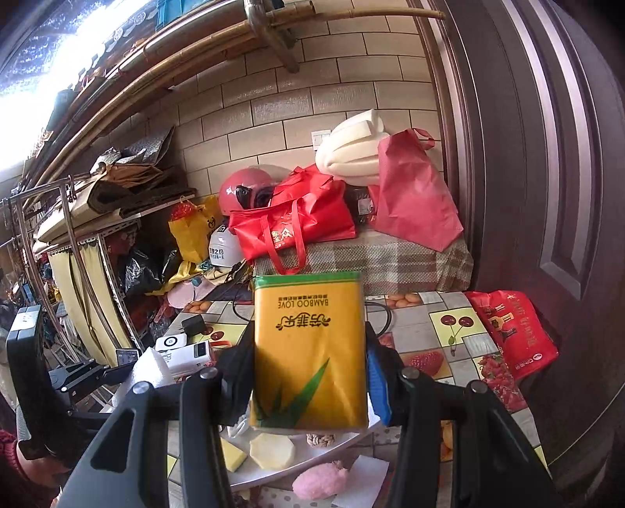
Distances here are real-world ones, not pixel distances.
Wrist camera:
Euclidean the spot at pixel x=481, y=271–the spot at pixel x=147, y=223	153.1 cm.
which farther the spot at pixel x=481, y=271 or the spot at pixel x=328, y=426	The spot at pixel x=481, y=271.
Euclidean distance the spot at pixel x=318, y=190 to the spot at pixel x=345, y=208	10.6 cm.
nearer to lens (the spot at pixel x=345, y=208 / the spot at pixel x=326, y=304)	The spot at pixel x=326, y=304.
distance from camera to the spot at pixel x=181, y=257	97.7 cm.
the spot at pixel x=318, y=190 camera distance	70.2 cm.
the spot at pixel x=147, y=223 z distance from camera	108.3 cm.
